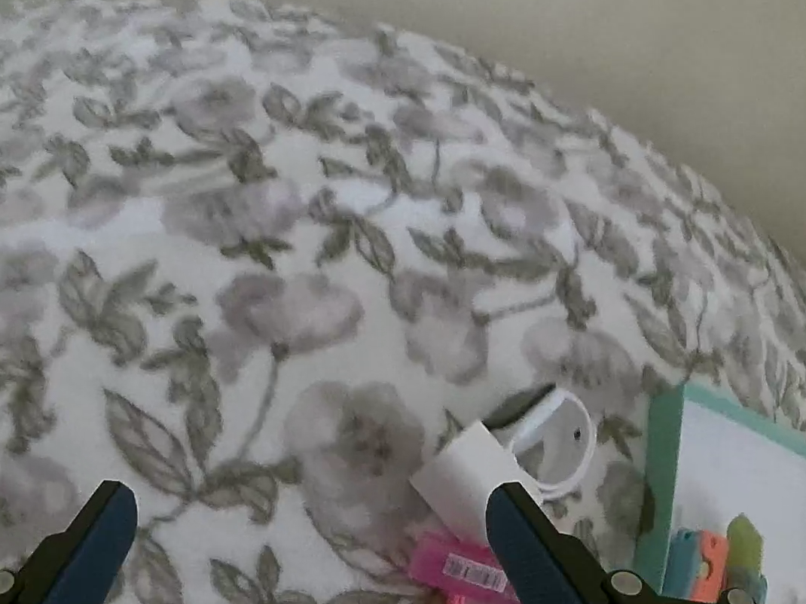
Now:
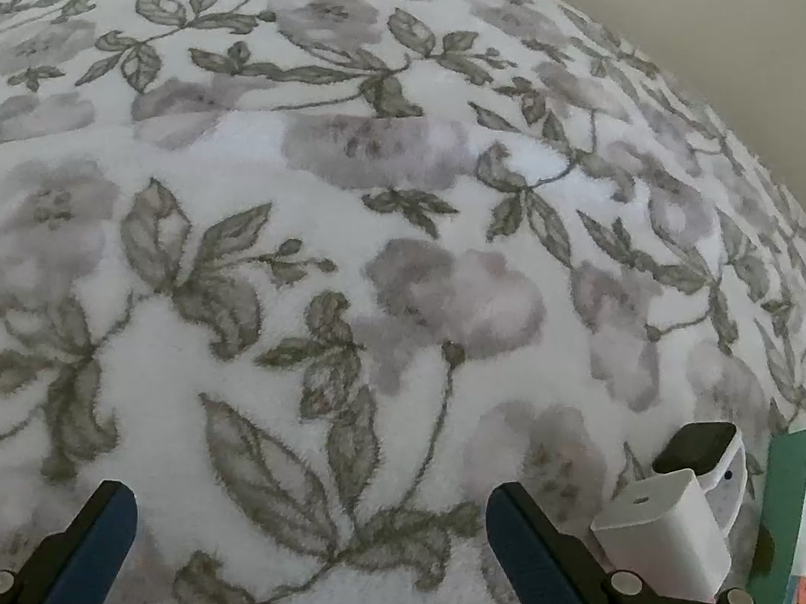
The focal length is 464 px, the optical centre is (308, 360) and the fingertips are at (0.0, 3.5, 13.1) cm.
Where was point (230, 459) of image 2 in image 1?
[123, 430]
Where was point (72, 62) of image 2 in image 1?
[27, 162]
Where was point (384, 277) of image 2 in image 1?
[229, 303]
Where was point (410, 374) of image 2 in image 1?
[245, 368]
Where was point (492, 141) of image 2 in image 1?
[320, 189]
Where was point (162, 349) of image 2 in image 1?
[83, 364]
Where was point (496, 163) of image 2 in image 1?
[325, 205]
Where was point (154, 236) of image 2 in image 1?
[79, 290]
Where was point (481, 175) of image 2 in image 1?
[316, 216]
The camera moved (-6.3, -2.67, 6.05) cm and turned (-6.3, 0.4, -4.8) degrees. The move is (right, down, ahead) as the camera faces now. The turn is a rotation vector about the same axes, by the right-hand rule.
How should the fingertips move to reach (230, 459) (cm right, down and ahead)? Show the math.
In image 1: (123, 430)
Lens distortion: too large to triangulate
Estimated depth ≈ 13.6 cm
Right of the camera = (x − centre x) × depth / focal length = (230 − 308) × 13.6 / 464 = -2.3 cm
Down from the camera = (y − centre y) × depth / focal length = (459 − 360) × 13.6 / 464 = 2.9 cm
From the fingertips = (right, down, depth) − fingertips = (-2.3, 2.9, 13.6) − (0.0, 3.5, 13.1) = (-2.3, -0.6, 0.5) cm
If I closed now, would that point be between the fingertips? maybe
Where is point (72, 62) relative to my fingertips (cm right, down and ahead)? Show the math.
In image 1: (27, 162)
Lens distortion: too large to triangulate
Estimated depth ≈ 18.6 cm
Right of the camera ≈ -12.6 cm
Down from the camera ≈ -15.9 cm
From the fingertips = (right, down, depth) − fingertips = (-12.6, -15.9, 18.6) − (0.0, 3.5, 13.1) = (-12.6, -19.4, 5.5) cm
If I closed now, would that point be between the fingertips? no
